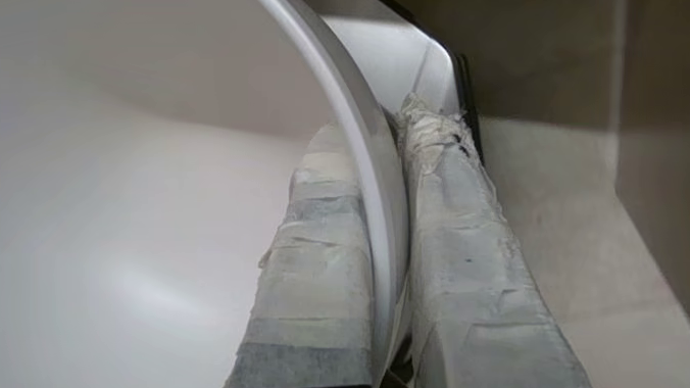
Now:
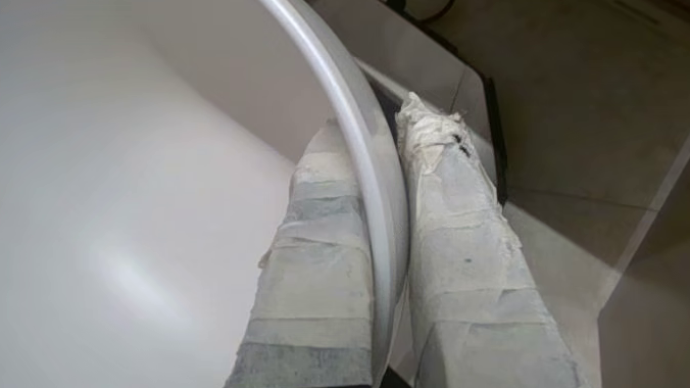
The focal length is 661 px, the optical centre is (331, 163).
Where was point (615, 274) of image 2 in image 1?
[612, 137]
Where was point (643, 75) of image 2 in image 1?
out of view
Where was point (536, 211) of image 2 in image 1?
[496, 110]
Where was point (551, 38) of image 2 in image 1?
out of view
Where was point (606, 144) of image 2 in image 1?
[537, 2]
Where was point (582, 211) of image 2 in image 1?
[545, 87]
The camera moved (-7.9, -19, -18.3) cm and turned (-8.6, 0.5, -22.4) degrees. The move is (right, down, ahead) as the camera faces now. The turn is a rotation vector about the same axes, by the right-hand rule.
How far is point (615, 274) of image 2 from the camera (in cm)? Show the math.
Same point in image 1: (612, 137)
Lens distortion: small
Corrected for the turn = (612, 137) rotated by (8.6, -0.5, 22.4) degrees = (614, 148)
Disparity in y = 148 − 274 = -126 px
Pixels from centre = 148 − 163 = -15 px
Depth = (focal length × move down − pixels from centre × move ahead) / disparity = (661 × (-19) − (-15) × (-18.3)) / (-126) = (-12559 − 274.5) / (-126) = -12833.5 / (-126) = 101.9 cm
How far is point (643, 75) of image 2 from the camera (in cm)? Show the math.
Same point in image 1: out of view, so can't triangulate
Depth ≈ 99.9 cm
